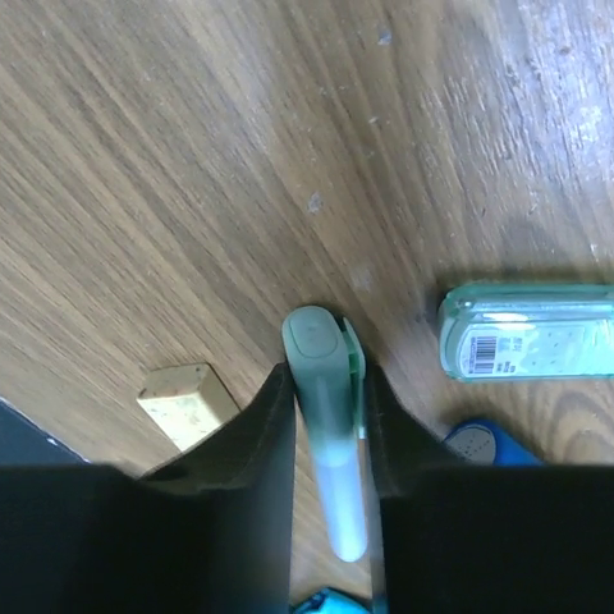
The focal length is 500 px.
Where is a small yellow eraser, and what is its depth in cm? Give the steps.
Location: (186, 399)
Opposite edges: (156, 422), (215, 376)
Size in pixels = sqrt((215 - 156)^2 + (422 - 376)^2) = 75 px
Actual size: about 2.4 cm
Depth = focal length * actual size / size in pixels = 500 * 2.4 / 75 = 16.0 cm
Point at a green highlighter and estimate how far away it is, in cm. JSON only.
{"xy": [504, 331], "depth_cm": 11.7}
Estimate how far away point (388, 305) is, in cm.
13.2
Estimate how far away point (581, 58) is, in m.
0.088
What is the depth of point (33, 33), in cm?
9.4
